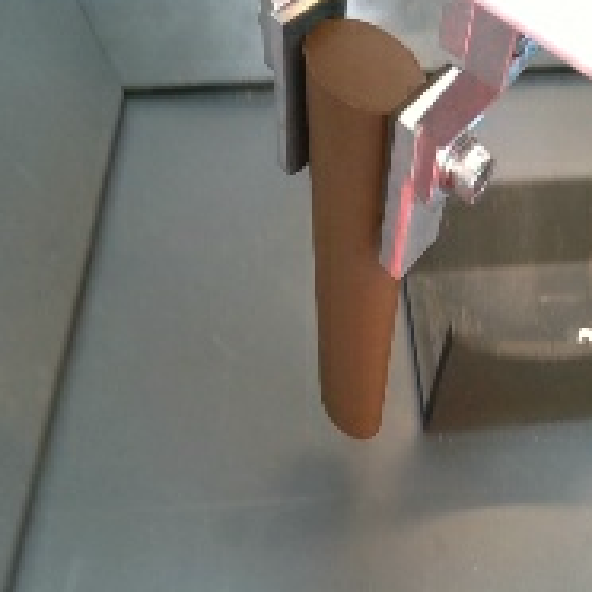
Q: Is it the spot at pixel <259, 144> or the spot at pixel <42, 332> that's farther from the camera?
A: the spot at pixel <259, 144>
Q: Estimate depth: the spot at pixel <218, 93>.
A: 40.8cm
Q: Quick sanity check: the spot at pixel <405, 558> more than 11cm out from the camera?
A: yes
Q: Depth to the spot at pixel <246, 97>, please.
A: 40.4cm
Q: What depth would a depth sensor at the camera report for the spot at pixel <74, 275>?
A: 31.9cm
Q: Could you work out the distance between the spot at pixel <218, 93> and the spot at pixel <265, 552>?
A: 27.5cm
